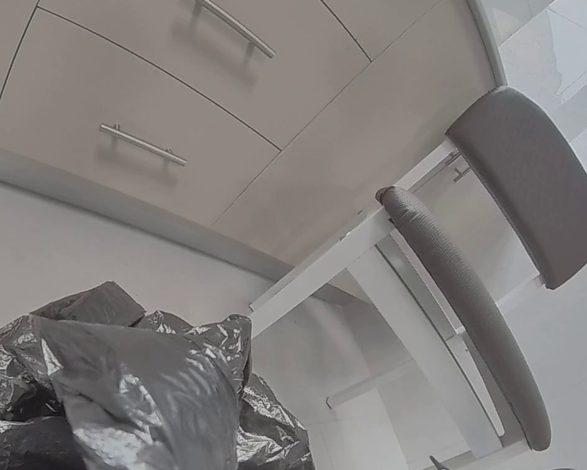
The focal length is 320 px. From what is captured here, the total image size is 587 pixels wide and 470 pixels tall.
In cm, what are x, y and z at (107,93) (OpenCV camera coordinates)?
(-25.5, -22.1, 41.5)

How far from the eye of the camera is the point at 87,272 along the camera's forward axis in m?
0.482

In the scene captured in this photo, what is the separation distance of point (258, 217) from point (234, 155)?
0.174 m

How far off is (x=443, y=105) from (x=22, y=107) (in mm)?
758

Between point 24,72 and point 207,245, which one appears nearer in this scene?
point 24,72

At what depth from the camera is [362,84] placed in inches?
22.60

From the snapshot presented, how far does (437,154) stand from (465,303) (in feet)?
1.391

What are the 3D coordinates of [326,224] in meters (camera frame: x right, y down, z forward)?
(0.082, -0.027, 0.825)

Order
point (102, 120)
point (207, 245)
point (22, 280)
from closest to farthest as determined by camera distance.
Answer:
1. point (22, 280)
2. point (102, 120)
3. point (207, 245)

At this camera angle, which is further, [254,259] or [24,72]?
[254,259]

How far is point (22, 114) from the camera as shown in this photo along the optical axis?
36.5 cm

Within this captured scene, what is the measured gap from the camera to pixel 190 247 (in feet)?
2.525

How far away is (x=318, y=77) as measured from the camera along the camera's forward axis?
1.763ft

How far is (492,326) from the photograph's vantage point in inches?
11.88

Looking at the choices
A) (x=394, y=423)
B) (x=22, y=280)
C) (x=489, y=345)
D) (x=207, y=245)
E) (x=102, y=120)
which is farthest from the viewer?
(x=394, y=423)

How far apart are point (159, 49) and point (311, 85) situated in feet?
0.809

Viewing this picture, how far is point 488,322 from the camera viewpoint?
0.302 m

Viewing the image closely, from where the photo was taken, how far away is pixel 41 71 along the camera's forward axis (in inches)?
13.59

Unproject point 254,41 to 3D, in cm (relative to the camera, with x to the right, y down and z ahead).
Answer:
(-4.3, -27.3, 43.3)

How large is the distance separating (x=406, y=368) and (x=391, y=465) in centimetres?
41.5

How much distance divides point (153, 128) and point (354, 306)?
1.008m

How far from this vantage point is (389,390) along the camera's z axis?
105.5 centimetres

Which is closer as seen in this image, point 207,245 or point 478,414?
point 478,414
